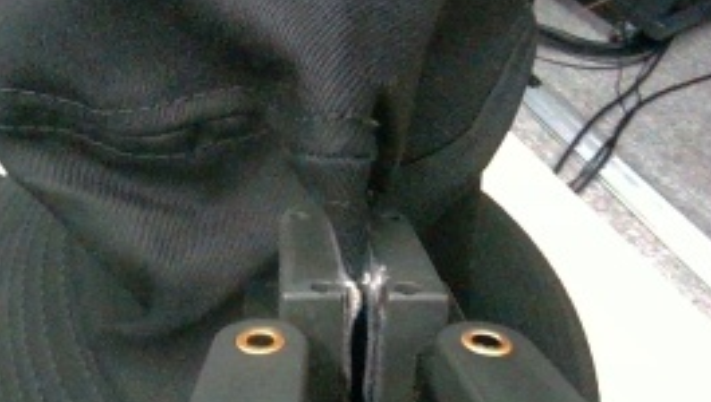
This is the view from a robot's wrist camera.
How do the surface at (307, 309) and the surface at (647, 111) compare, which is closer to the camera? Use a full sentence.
Depth-wise, of the surface at (307, 309) and the surface at (647, 111), the nearer is the surface at (307, 309).
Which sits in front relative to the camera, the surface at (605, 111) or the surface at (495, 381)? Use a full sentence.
Weighing the surface at (605, 111) against the surface at (495, 381) for camera distance, the nearer is the surface at (495, 381).
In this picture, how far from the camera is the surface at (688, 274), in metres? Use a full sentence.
The depth of the surface at (688, 274) is 1.24 m.
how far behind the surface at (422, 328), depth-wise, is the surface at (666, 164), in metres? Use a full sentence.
The additional distance from the camera to the surface at (666, 164), beyond the surface at (422, 328), is 1.35 m.
